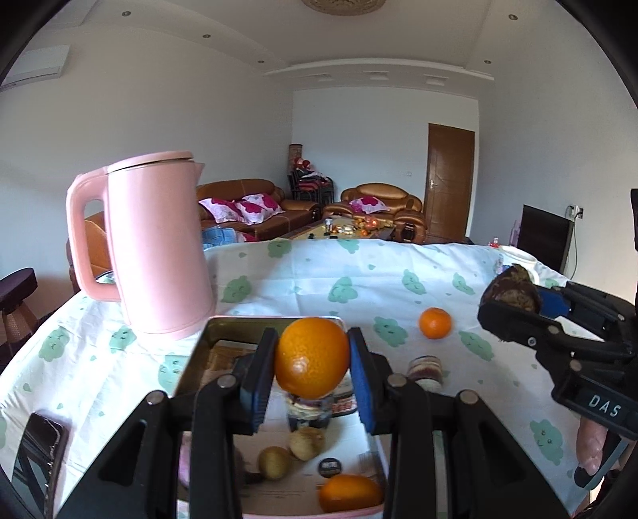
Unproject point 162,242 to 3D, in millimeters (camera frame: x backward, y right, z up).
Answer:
(-238, -170, 35)

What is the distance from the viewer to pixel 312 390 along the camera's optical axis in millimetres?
95

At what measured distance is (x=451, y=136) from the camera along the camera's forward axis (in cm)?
329.1

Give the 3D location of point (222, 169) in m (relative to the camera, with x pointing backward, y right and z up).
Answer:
(-2.936, -1.217, 1.397)

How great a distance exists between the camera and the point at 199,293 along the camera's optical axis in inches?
11.77

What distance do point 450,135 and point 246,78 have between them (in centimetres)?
354.5

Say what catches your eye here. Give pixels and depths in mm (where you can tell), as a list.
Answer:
- upright jar [311,413]: 165 mm
- metal tray [248,319]: 257 mm
- small orange [434,322]: 284 mm
- dark fruit [514,287]: 106 mm
- tall pink kettle [159,248]: 238 mm
- phone [40,450]

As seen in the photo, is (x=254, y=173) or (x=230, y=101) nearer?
(x=230, y=101)

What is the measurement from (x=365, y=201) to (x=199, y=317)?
139.50 inches

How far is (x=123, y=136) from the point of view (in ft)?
5.02

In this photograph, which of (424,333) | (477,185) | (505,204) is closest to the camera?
(424,333)

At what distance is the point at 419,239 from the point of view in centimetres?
313.7

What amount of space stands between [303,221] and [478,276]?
9.560 feet

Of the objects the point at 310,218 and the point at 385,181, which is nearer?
the point at 310,218

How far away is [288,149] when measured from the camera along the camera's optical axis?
4353mm

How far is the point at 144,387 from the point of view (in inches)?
7.55

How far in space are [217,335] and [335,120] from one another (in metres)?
4.73

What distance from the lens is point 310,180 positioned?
4.06 m
